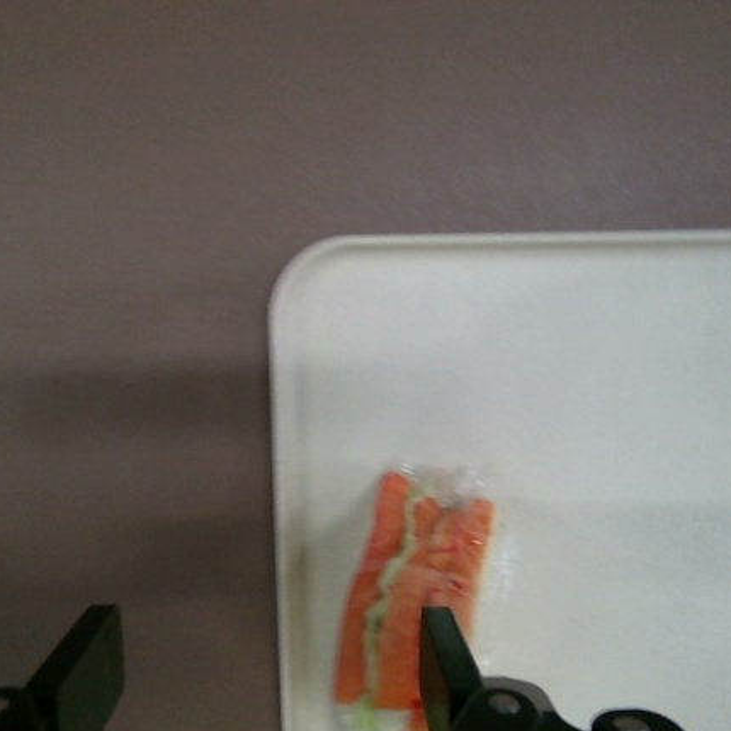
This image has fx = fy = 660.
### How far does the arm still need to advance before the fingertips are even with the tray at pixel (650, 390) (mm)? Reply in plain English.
The gripper's remaining advance to be level with the tray at pixel (650, 390) is 128 millimetres.

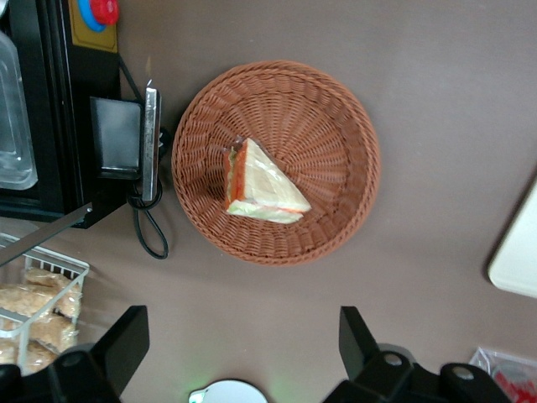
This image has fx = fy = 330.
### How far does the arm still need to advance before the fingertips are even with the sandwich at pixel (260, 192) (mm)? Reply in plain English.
The gripper's remaining advance to be level with the sandwich at pixel (260, 192) is 252 millimetres.

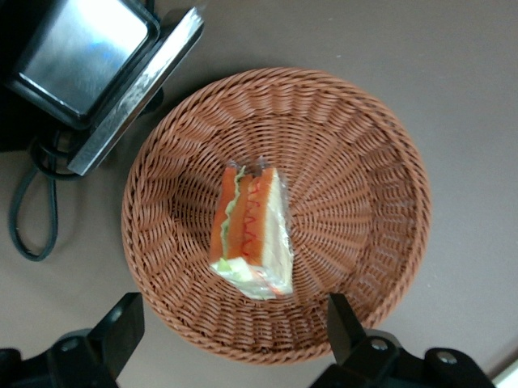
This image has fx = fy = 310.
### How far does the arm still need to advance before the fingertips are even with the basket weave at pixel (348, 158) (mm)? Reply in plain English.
The gripper's remaining advance to be level with the basket weave at pixel (348, 158) is 174 millimetres.

